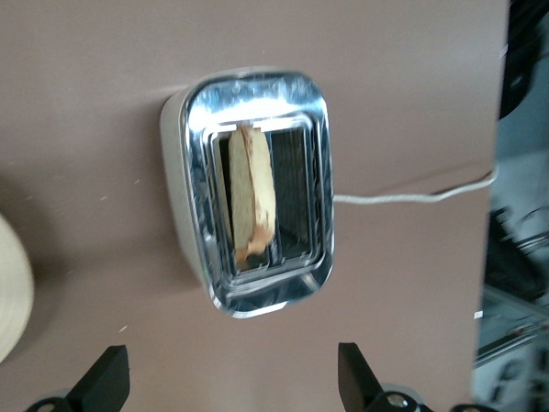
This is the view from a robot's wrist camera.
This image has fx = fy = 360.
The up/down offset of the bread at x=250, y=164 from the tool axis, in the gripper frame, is 9.1 centimeters up.
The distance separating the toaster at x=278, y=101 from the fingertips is 24.2 centimeters.
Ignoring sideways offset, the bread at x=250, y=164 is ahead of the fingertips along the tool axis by 14.2 centimeters.
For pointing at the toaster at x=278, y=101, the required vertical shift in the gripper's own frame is up.
